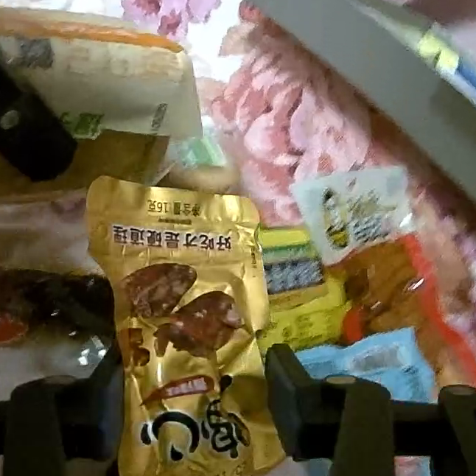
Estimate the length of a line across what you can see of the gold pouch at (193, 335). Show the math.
Physical span ≈ 3.6 cm
Endpoints: (119, 344), (261, 328)
Span in the image = sqrt((261 - 119)^2 + (344 - 328)^2) = 143 px
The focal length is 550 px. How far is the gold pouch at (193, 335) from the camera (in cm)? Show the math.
Distance = focal length * physical span / span in the image = 550 * 3.6 / 143 = 13.8 cm
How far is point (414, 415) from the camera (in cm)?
8.9
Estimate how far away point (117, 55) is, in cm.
15.3
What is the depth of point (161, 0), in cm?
36.7
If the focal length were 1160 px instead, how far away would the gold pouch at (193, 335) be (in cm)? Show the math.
Distance = focal length * physical span / span in the image = 1160 * 3.6 / 143 = 29.2 cm
